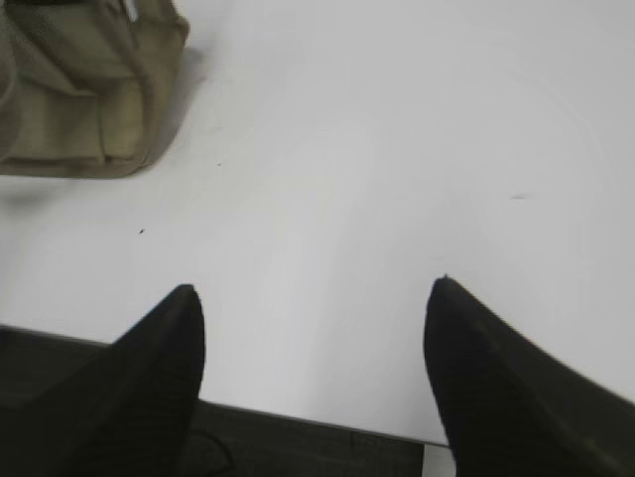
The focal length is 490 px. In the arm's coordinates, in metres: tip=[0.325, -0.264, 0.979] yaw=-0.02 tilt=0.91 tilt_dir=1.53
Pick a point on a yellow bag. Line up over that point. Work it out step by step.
Yellow bag: at (80, 98)
Spot straight below the gripper: (301, 417)
Error right in the image ≈ -0.159 m
Error up in the image ≈ 0.211 m
Image right, in the arm's axes = (cos(yaw), sin(yaw)) = (cos(-0.02), sin(-0.02)) = (1.000, -0.020)
Image up, in the arm's axes = (-sin(yaw), cos(yaw)) = (0.020, 1.000)
Move = error right × image right + error up × image up = -0.159 × (1.000, -0.020) + 0.211 × (0.020, 1.000) = (-0.155, 0.214) m
Target = tip + move = (0.325, -0.264) + (-0.155, 0.214) = (0.170, -0.050) m
Distance to move = √((-0.155)² + 0.214²) = 0.264 m
Lined up already (within 0.02 m)? 0.264 ≥ 0.02, so no
